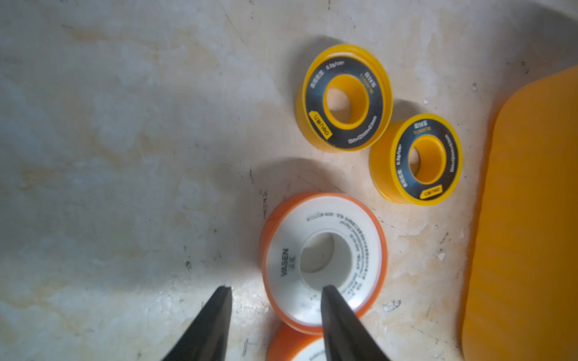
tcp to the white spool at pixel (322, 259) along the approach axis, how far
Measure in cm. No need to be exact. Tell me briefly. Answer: That'd be 4 centimetres.
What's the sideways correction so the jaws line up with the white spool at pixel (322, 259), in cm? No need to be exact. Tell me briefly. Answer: It's 3 centimetres right.
